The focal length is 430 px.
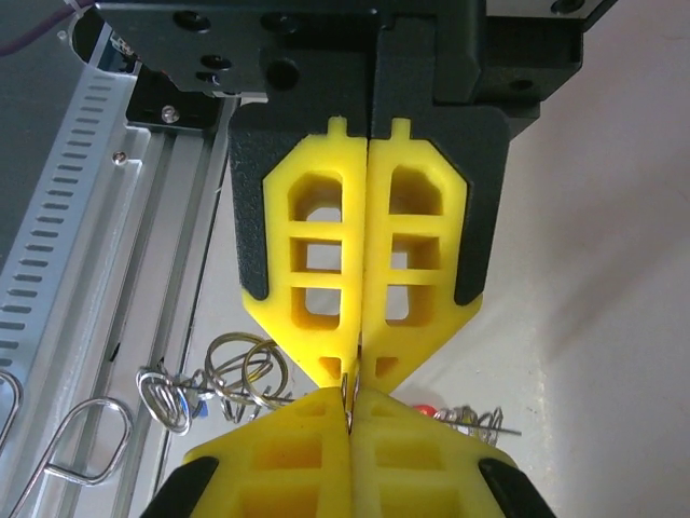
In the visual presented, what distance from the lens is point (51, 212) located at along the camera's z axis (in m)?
0.299

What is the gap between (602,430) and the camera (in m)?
0.273

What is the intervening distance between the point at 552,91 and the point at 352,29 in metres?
0.059

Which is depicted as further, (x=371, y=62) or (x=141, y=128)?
(x=141, y=128)

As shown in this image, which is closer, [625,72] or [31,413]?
[31,413]

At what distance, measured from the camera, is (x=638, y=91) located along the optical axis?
0.387 m

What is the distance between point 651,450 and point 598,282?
0.115 meters

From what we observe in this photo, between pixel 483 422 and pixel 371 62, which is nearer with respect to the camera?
pixel 371 62

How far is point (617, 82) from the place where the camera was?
0.389m

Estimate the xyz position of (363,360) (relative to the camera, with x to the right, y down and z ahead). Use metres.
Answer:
(0.005, 0.023, 0.094)

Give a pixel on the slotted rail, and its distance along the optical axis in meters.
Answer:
(87,248), 0.291 meters

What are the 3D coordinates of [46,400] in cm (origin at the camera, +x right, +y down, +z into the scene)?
(-17.9, 8.6, 25.4)

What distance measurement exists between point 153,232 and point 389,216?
0.259 meters

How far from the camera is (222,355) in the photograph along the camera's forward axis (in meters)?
0.274

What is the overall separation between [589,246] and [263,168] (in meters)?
0.315

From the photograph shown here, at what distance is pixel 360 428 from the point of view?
0.237 ft

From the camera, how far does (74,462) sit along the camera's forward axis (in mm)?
243

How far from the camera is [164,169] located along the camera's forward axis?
1.047 ft
